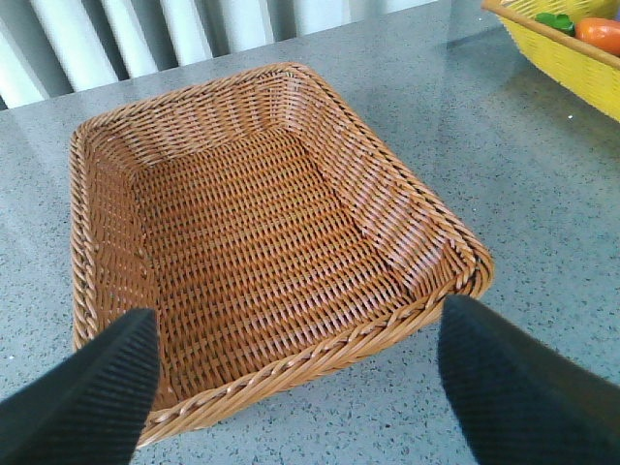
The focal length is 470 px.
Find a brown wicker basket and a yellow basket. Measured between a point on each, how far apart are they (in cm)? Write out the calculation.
Brown wicker basket: at (239, 207), depth: about 42.3 cm
Yellow basket: at (586, 70), depth: about 47.2 cm
Offset in the image plane: about 36.1 cm
Depth offset = 47.2 - 42.3 = 4.9 cm
Straight-line distance = sqrt(offset in the image plane^2 + depth offset^2) = sqrt(36.1^2 + 4.9^2) = 36.4 cm
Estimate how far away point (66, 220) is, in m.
0.46
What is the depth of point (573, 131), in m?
0.46
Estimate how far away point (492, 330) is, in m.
0.09
